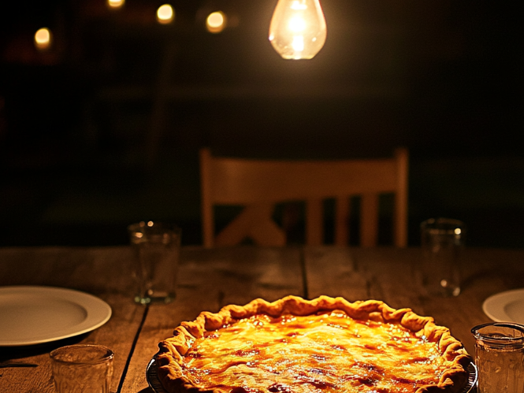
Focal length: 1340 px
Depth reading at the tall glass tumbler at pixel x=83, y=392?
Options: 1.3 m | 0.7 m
1.3 m
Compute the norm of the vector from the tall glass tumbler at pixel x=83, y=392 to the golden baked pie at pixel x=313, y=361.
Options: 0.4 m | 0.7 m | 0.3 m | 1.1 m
0.3 m
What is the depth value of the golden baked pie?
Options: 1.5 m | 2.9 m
1.5 m
